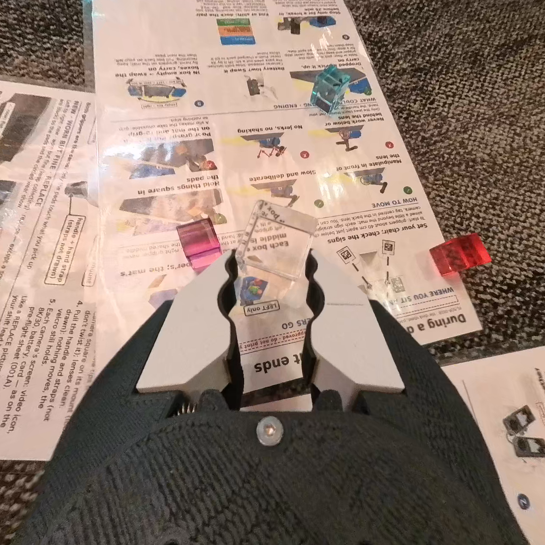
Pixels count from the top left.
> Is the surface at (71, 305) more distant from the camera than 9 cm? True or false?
True.
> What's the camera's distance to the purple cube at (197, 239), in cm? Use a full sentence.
From where the picture was taken, the purple cube at (197, 239) is about 16.2 cm away.
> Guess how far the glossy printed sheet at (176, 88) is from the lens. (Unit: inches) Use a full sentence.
Seen from the camera, the glossy printed sheet at (176, 88) lies at a depth of 8.7 in.
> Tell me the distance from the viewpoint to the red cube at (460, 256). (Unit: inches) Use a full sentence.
From the lens, the red cube at (460, 256) is about 7.0 in away.
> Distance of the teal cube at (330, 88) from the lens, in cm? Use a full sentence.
From the viewpoint of this photo, the teal cube at (330, 88) is 21.3 cm away.
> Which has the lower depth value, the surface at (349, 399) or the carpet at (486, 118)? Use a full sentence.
In this photo, of the surface at (349, 399) and the carpet at (486, 118), the one closer to the camera is the surface at (349, 399).
